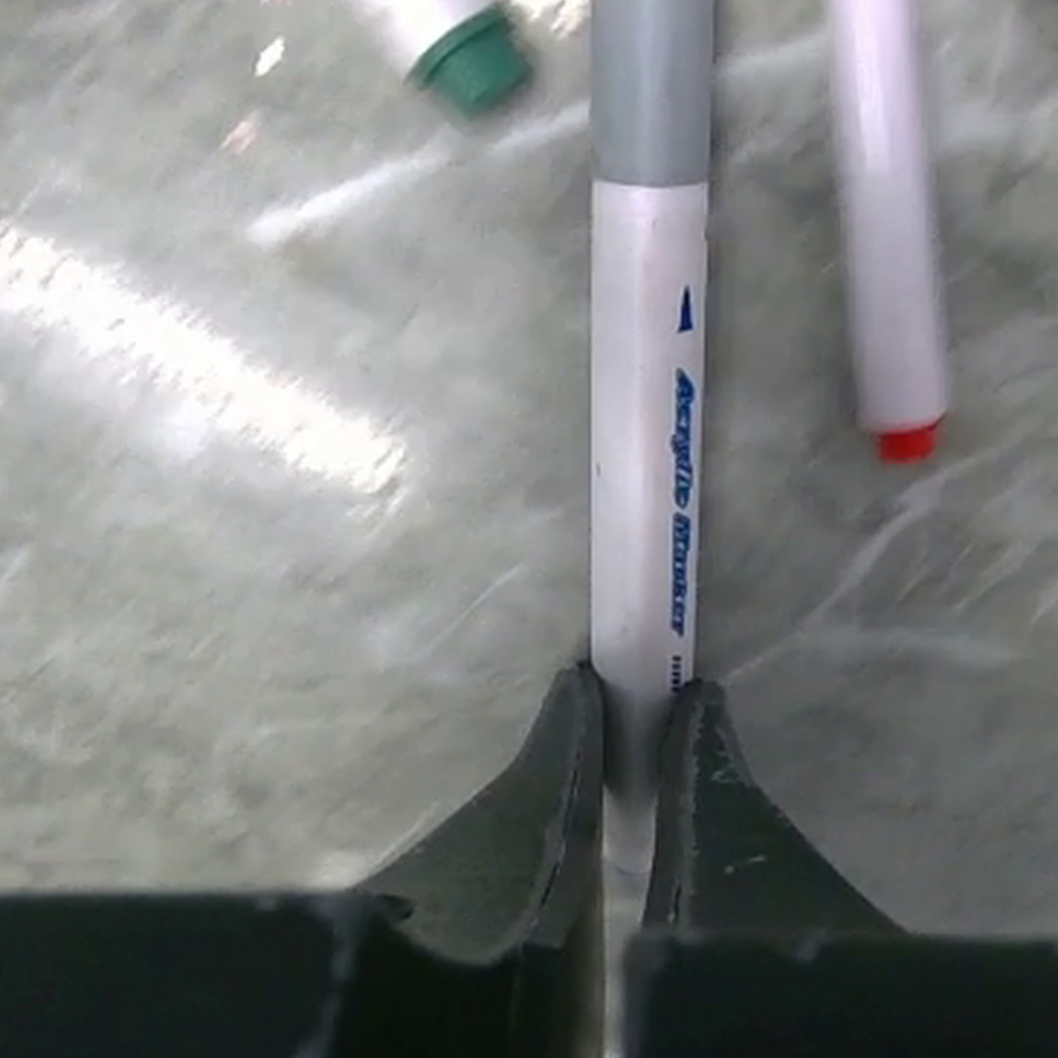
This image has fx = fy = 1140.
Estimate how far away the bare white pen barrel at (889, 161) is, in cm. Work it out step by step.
Real size ≈ 1.0 cm
Endpoints: (837, 165), (930, 158)
Size in the image = sqrt((930 - 837)^2 + (165 - 158)^2) = 93 px
Depth = focal length * real size / size in the image = 1140 * 1.0 / 93 = 12.3 cm
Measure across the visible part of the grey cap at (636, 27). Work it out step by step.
Real size ≈ 1.2 cm
Endpoints: (592, 27), (711, 27)
Size in the image = 711 - 592 = 119 px
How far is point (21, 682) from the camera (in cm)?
14.8
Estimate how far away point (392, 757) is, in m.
0.15
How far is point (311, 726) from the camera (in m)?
0.15
